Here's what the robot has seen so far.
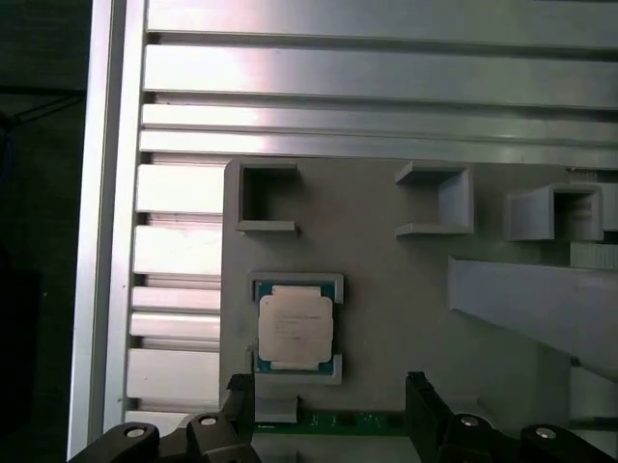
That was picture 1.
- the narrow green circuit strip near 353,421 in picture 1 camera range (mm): 223
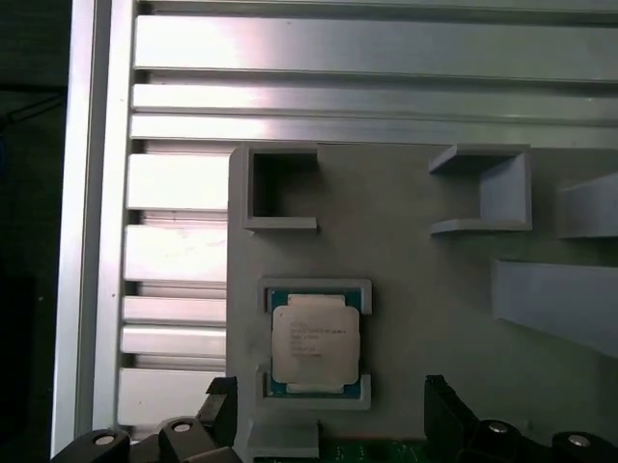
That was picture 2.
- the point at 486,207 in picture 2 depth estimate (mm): 198
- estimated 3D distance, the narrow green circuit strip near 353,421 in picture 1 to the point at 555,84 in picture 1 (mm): 248
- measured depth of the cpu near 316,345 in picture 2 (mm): 186
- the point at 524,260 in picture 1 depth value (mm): 237
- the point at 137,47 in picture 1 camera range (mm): 249
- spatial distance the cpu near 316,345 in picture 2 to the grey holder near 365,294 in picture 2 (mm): 35
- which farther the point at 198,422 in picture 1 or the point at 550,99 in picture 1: point at 550,99 in picture 1
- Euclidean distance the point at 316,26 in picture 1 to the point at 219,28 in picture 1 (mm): 63
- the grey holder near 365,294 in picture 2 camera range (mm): 190
